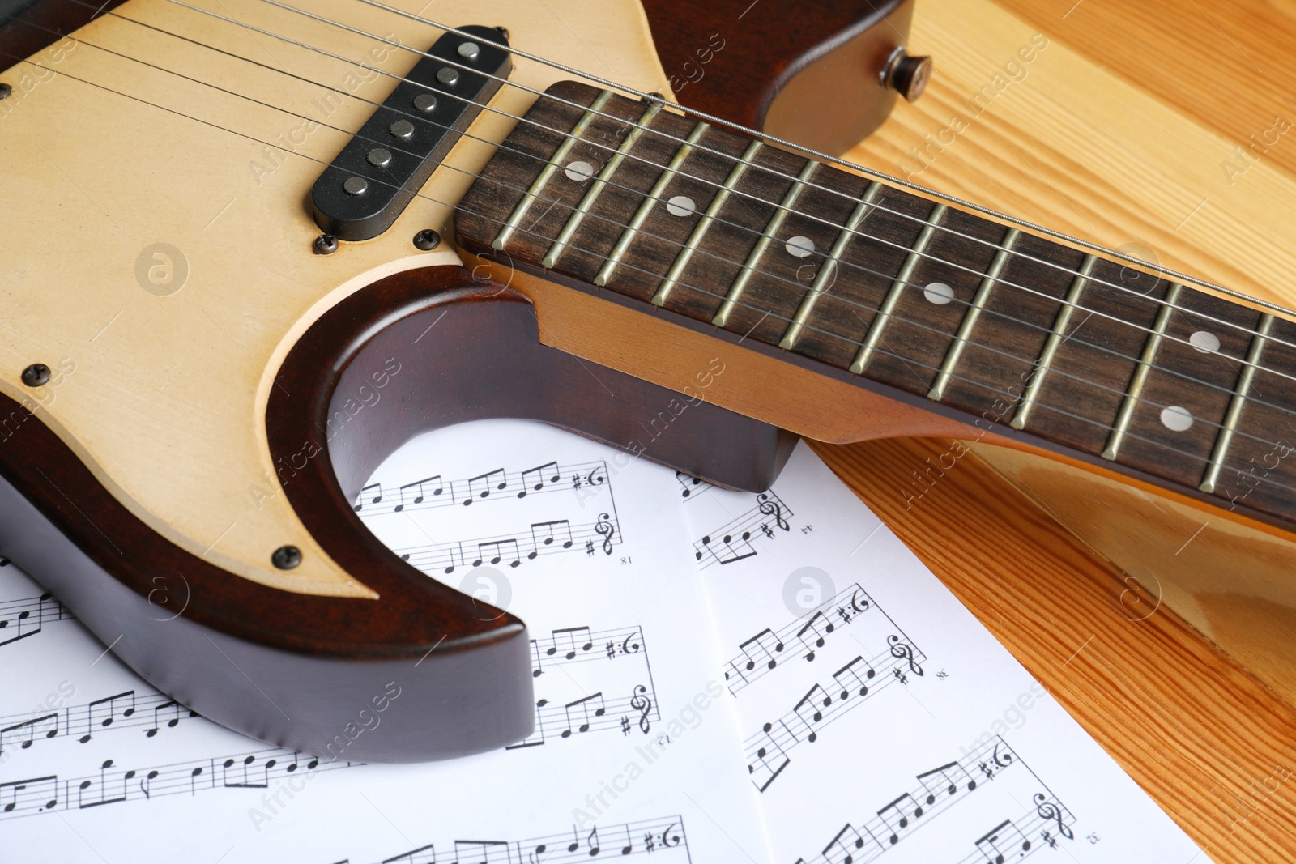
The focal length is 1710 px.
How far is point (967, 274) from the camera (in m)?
0.441
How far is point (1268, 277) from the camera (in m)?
0.519
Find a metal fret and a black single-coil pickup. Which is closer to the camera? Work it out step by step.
Metal fret: pixel (1140, 373), depth ≈ 42.1 cm
Black single-coil pickup: pixel (410, 135), depth ≈ 47.4 cm
Compare the depths: 42.1 < 47.4
Closer: metal fret
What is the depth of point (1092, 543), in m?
0.485
